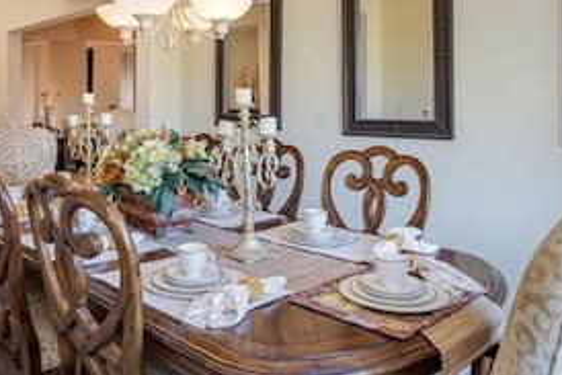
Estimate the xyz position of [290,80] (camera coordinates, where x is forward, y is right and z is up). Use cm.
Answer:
(412, 5, 81)

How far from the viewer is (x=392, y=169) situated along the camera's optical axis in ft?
8.21

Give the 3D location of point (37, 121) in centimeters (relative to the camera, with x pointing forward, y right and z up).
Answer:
(883, -404, 110)

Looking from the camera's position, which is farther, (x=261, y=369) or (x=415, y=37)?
(x=415, y=37)

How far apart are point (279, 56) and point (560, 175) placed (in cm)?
205

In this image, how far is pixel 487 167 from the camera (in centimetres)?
318

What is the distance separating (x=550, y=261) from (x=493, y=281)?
0.80 meters

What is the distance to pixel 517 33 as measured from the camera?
2.96m

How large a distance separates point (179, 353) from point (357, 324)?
0.42 m

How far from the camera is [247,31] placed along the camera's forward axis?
436cm

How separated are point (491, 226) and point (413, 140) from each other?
0.64 meters

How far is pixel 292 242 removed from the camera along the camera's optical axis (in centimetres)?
212

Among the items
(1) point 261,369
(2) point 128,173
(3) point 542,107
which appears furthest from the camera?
(3) point 542,107

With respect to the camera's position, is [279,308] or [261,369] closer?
[261,369]

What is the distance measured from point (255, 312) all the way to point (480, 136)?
2147 mm

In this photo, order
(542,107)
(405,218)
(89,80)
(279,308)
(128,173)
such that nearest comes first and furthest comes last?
(279,308), (128,173), (542,107), (405,218), (89,80)

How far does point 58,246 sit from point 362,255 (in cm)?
105

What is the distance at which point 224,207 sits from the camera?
259cm

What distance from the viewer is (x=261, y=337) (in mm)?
1319

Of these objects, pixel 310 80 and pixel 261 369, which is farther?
pixel 310 80

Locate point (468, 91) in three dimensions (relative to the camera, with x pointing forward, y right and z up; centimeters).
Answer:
(318, 102, 55)

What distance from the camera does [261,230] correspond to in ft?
7.60

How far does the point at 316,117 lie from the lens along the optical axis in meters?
4.00
